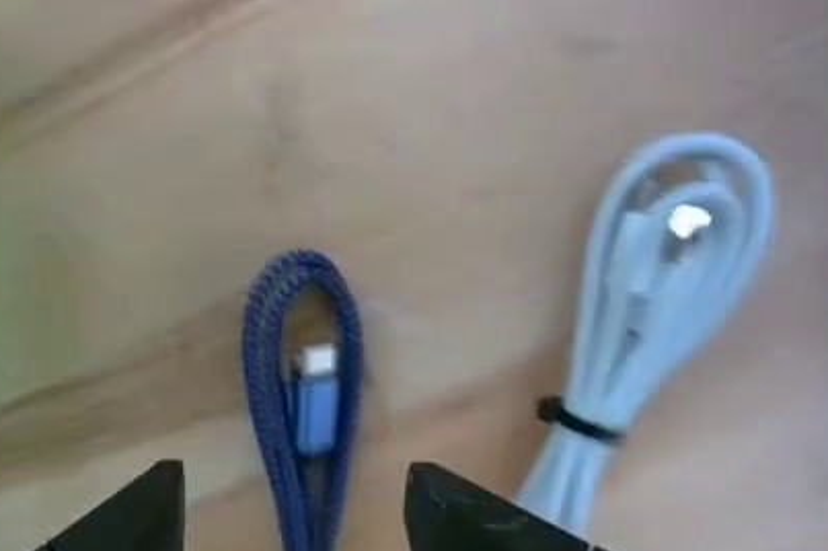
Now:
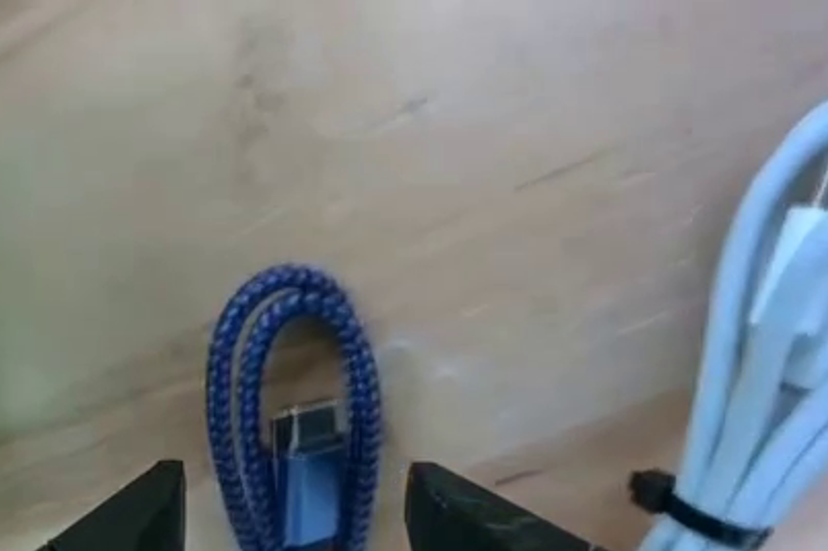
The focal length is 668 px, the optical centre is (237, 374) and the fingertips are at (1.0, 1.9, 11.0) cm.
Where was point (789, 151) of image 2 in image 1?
[627, 176]
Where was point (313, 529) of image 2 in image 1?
[318, 441]
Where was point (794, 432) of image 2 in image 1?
[637, 363]
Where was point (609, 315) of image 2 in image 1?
[515, 283]
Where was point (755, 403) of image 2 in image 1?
[610, 343]
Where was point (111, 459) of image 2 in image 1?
[161, 398]
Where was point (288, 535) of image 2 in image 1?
[300, 444]
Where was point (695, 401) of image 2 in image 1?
[574, 342]
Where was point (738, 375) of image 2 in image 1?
[600, 324]
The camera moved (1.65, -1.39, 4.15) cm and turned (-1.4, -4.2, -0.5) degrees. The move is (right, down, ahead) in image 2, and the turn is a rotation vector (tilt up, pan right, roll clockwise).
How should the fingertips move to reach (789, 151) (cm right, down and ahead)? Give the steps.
Match in image 1: (627, 176)
Lens distortion: small
Corrected for the turn = (627, 176) rotated by (1.4, 4.2, 0.5) degrees = (701, 152)
Disparity in x = 701 - 789 = -88 px
Pixels from centre = 701 - 237 = 464 px
Depth = (focal length × move right - pixels from centre × move ahead) / disparity = (668 × 1.65 - 464 × 4.15) / (-88) = (1102.2 - 1925.6) / (-88) = -823.4 / (-88) = 9.4 cm
Right of the camera = (x - centre x) × depth / focal length = (789 - 237) × 9.4 / 668 = 7.8 cm
Down from the camera = (y - centre y) × depth / focal length = (151 - 374) × 9.4 / 668 = -3.1 cm
From the fingertips = (right, down, depth) - fingertips = (7.8, -3.1, 9.4) - (1.0, 1.9, 11.0) = (6.8, -5.0, -1.6) cm
Between the fingers? no
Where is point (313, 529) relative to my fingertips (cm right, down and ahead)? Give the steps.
Match in image 1: (318, 441)
Lens distortion: small
Corrected for the turn = (318, 441) rotated by (1.4, 4.2, 0.5) degrees = (367, 426)
Disparity in y = 426 - 529 = -103 px
Pixels from centre = 426 - 374 = 52 px
Depth = (focal length × move down - pixels from centre × move ahead) / disparity = (668 × (-1.39) - 52 × 4.15) / (-103) = (-928.52 - 215.8) / (-103) = -1144.32 / (-103) = 11.1 cm
Right of the camera = (x - centre x) × depth / focal length = (313 - 237) × 11.1 / 668 = 1.3 cm
Down from the camera = (y - centre y) × depth / focal length = (529 - 374) × 11.1 / 668 = 2.6 cm
From the fingertips = (right, down, depth) - fingertips = (1.3, 2.6, 11.1) - (1.0, 1.9, 11.0) = (0.3, 0.7, 0.1) cm
Between the fingers? yes
